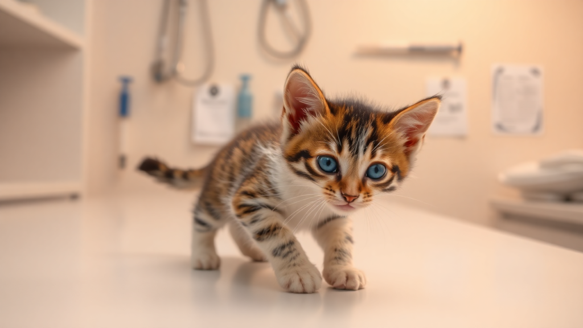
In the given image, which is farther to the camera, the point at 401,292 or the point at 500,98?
the point at 500,98

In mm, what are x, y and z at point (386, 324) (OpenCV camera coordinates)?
(113, 191, 515)

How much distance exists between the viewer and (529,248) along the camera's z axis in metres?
1.03

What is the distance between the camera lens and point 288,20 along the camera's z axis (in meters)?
2.43

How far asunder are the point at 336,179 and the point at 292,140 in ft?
0.37

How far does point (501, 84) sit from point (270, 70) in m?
1.33

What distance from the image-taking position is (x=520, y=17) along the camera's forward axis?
248 cm

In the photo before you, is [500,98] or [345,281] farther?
[500,98]

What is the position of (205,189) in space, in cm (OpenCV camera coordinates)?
(-18, 5, 90)

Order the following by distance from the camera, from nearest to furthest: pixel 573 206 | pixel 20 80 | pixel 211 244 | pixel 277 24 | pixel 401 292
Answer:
1. pixel 401 292
2. pixel 211 244
3. pixel 573 206
4. pixel 20 80
5. pixel 277 24

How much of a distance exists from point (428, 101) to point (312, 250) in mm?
477

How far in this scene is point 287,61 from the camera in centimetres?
246

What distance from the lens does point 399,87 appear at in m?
2.46

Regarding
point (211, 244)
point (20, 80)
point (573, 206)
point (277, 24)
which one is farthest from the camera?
point (277, 24)

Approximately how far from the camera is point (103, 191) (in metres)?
2.41

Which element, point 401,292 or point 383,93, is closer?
point 401,292

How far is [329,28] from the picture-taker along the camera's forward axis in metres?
2.46

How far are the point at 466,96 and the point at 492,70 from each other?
212mm

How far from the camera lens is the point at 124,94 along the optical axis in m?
2.36

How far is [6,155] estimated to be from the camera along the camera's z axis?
2.05m

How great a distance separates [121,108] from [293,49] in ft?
3.28

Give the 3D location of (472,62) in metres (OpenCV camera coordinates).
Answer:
(1.04, -0.58, 2.49)

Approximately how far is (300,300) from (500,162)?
7.30ft
